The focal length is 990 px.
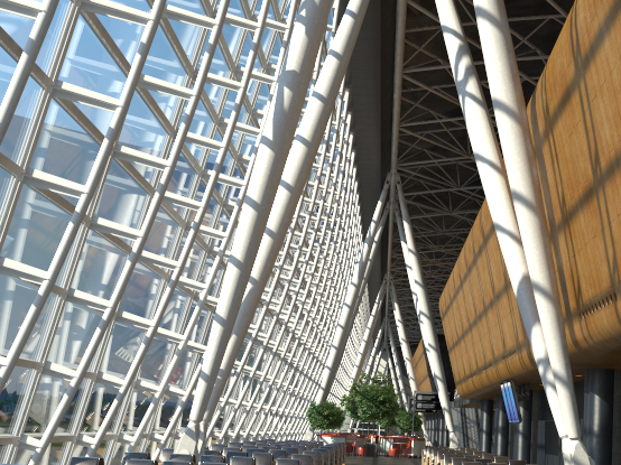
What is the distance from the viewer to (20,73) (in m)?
9.48

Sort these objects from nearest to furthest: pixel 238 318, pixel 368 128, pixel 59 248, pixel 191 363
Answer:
pixel 59 248
pixel 238 318
pixel 191 363
pixel 368 128

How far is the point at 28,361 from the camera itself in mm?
13845

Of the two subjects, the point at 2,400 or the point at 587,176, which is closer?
the point at 2,400

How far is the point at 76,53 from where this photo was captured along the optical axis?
13014 millimetres

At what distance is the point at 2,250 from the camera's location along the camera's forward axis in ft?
40.4

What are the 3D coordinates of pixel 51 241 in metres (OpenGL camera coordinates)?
(-3.52, -0.14, -13.75)

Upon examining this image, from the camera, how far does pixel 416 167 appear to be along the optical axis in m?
57.5

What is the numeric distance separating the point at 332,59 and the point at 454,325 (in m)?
21.2

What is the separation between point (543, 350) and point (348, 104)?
19191 mm

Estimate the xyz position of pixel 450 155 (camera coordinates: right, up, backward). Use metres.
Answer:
(7.99, 4.37, -57.19)

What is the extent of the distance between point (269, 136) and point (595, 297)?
6.60 metres

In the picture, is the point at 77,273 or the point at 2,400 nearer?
the point at 2,400

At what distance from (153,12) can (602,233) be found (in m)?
7.43

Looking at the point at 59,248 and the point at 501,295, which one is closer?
the point at 59,248

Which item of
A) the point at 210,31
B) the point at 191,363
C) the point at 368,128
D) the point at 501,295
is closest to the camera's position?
the point at 210,31

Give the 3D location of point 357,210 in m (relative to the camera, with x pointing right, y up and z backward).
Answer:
(2.50, 1.15, -53.24)

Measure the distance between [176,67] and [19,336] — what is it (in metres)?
6.85

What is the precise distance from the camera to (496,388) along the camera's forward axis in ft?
112

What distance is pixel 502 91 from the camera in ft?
59.9

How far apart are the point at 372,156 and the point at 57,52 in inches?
1370

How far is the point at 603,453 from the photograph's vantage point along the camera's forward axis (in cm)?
2125

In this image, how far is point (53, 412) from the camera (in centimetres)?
1563
